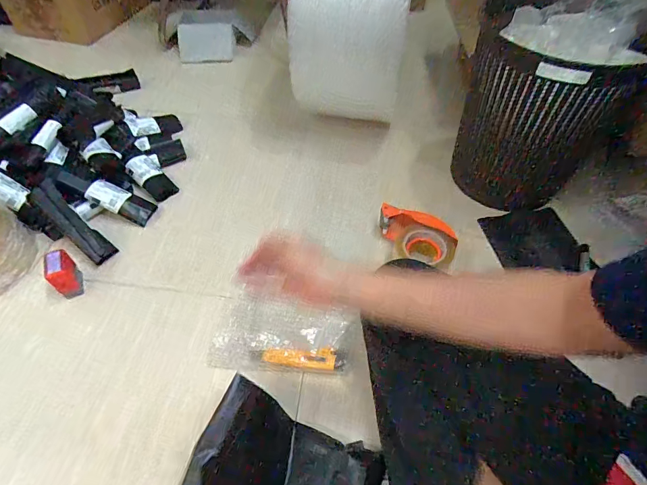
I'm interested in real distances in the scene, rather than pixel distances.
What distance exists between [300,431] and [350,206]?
78.8 centimetres

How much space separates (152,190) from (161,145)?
0.526 ft

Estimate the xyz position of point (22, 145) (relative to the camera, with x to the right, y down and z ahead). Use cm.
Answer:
(-64.5, -20.8, 83.2)

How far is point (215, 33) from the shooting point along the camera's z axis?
1481 millimetres

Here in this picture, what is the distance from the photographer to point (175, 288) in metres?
0.804

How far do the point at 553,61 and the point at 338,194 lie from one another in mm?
692

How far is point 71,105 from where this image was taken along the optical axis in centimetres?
96.9

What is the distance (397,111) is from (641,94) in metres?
0.631

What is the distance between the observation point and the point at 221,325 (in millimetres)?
716

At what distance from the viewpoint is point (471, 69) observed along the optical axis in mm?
932

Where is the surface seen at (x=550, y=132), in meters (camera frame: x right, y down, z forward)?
(0.444, -0.215, 0.760)

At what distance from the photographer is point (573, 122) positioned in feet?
2.358

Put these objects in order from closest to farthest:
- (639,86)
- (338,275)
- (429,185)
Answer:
1. (338,275)
2. (639,86)
3. (429,185)

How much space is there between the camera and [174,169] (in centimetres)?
99.4

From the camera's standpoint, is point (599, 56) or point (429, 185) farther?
point (429, 185)

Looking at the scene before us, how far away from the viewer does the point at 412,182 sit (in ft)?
3.896

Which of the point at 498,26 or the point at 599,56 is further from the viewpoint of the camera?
the point at 498,26

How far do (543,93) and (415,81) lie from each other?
0.413 metres

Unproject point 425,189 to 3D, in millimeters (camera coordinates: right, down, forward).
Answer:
(317, -164, 1203)

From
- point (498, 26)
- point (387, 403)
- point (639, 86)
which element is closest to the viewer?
point (387, 403)

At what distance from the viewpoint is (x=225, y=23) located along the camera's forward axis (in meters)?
1.411

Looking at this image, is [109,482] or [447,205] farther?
[447,205]

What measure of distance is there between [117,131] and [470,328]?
3.138 feet
